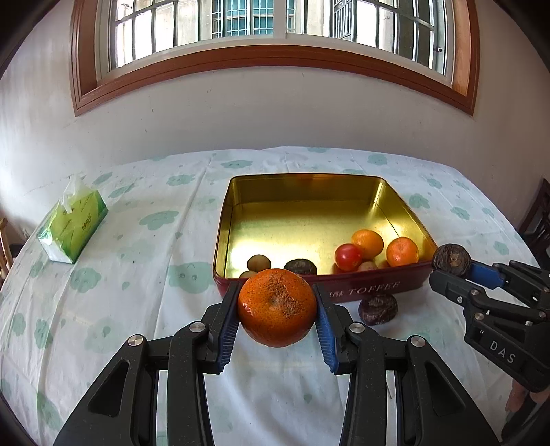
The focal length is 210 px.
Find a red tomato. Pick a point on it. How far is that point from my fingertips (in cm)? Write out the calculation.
Where the fingertips would meet: pixel (276, 287), depth ≈ 13.1 cm
Red tomato: pixel (348, 256), depth ≈ 21.3 cm
Forward = object depth − fingertip depth = 21.3 − 13.1 = 8.2 cm
Right of the fingertips ≈ 7.5 cm
Down from the fingertips ≈ -0.9 cm
Total distance = √(forward² + right² + down²) = √(8.2² + 7.5² + (-0.9)²) = 11.1 cm
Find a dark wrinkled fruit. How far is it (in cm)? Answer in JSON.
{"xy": [300, 267], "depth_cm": 20.7}
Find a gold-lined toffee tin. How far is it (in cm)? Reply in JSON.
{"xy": [303, 185], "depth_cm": 30.9}
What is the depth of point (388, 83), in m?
0.469
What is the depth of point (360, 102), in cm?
51.9
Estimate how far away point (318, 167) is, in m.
0.429
